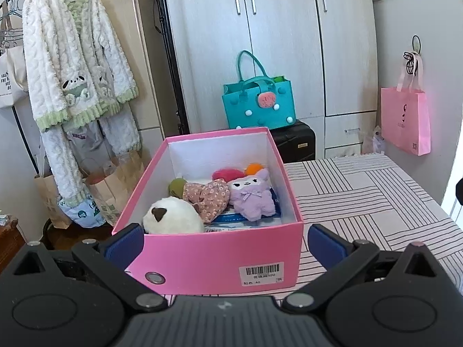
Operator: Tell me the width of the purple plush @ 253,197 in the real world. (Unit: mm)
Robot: It measures about 68 millimetres.
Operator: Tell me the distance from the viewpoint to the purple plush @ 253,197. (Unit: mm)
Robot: That's 391 millimetres.
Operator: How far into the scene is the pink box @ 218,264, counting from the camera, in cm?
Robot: Around 26.3 centimetres.
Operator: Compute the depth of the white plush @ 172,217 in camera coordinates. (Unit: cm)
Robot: Estimated at 32.3 centimetres.
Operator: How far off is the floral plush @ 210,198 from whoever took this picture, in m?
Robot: The floral plush @ 210,198 sits about 0.398 metres away.
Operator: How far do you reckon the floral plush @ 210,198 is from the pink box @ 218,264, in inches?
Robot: It's about 5.8 inches.
